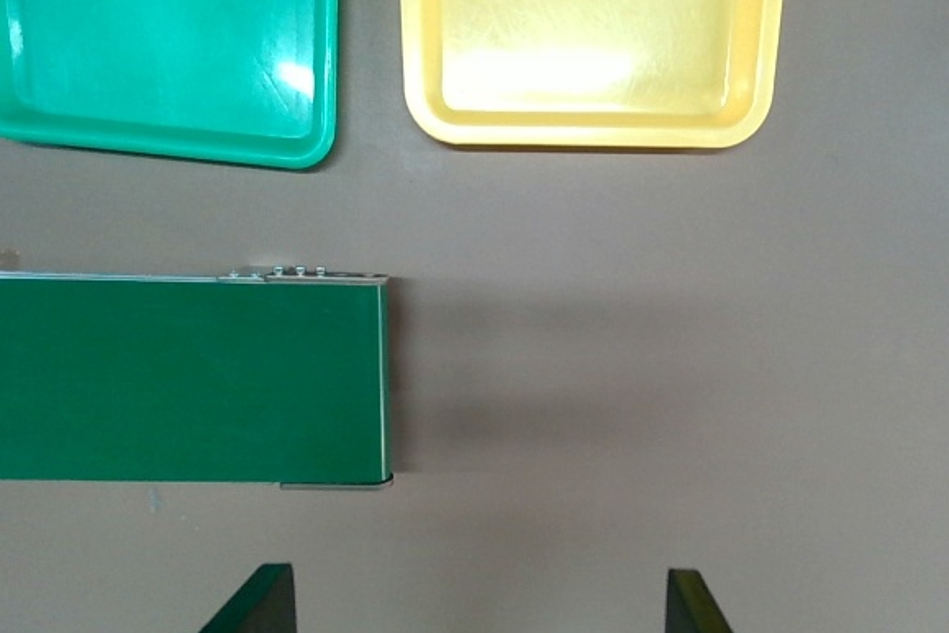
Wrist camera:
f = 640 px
> What planar move lines the claw up with the yellow tray at (533,51), no forward motion? Give it in mm. Just the number. Count right and down as positive.
(+17, -245)
> How far forward until the jaws are level with the yellow tray at (533,51)? Give it in mm. Just the number.
331
